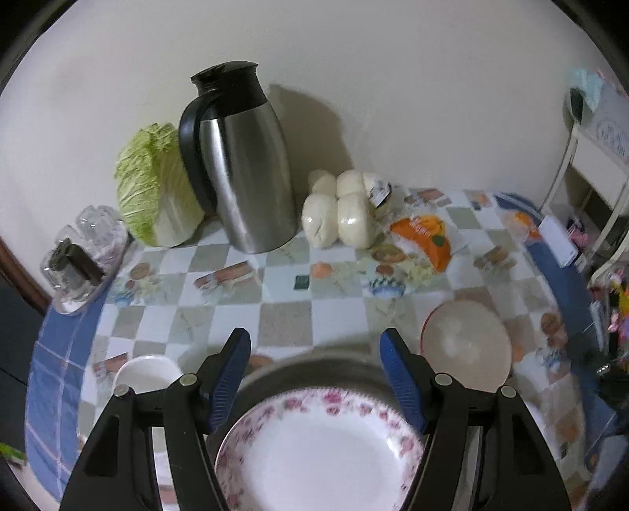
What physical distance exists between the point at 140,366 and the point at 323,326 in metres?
0.22

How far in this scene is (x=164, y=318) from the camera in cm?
30.1

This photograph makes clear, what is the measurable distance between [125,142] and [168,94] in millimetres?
141

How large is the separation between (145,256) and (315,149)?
37.5 centimetres

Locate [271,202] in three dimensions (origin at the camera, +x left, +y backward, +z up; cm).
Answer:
(5.7, -32.1, 9.4)

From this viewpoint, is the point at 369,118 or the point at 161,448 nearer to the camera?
the point at 161,448

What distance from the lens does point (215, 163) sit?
262mm

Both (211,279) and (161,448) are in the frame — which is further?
(211,279)

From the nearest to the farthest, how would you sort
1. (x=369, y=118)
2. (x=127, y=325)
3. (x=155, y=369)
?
1. (x=155, y=369)
2. (x=127, y=325)
3. (x=369, y=118)

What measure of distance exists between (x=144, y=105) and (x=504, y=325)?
2.229 feet

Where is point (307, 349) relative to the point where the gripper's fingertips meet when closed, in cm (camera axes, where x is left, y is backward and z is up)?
(0.7, -13.7, -5.6)

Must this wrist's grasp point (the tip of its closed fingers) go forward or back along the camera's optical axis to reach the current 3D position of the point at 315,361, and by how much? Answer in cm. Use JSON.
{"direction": "forward", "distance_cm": 7.8}

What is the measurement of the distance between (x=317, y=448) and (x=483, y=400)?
0.575 ft

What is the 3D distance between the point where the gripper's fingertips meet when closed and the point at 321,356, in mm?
91

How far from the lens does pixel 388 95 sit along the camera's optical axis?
304mm

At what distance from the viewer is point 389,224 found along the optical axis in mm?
353

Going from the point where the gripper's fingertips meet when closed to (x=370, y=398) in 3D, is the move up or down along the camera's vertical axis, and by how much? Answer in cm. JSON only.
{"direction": "down", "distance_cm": 7.4}

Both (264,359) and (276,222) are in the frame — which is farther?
(276,222)

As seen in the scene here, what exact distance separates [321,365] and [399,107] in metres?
0.40

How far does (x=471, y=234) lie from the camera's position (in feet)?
1.20

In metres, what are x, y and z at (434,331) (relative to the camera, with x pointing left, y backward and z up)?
(-0.129, -0.228, -0.065)

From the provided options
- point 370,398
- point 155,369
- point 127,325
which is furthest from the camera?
point 127,325

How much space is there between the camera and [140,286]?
13.40 inches

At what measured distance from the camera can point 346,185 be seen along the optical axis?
351 mm

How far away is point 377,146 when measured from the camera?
383 mm

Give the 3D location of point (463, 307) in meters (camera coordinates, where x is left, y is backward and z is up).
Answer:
(-0.165, -0.226, -0.041)

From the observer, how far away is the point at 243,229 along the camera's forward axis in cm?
33.8
